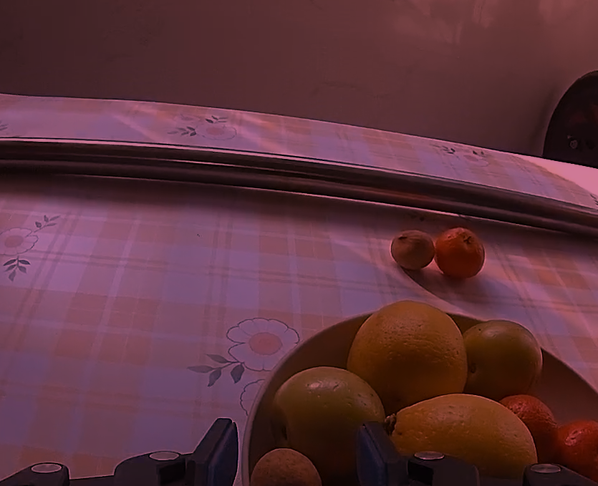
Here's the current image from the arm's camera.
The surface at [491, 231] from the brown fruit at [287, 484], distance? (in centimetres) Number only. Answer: 31.9
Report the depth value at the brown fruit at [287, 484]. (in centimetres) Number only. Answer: 16.5
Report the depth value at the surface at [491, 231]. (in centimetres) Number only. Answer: 42.3
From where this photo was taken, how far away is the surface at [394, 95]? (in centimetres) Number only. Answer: 152.9
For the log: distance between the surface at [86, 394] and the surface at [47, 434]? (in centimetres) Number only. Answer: 2.9
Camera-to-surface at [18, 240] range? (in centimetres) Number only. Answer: 31.0
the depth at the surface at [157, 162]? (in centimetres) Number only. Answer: 38.3
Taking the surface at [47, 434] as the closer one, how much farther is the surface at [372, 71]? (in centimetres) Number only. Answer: 128.4
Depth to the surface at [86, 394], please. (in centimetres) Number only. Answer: 22.9
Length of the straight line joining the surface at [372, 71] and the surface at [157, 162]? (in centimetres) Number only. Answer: 123.1
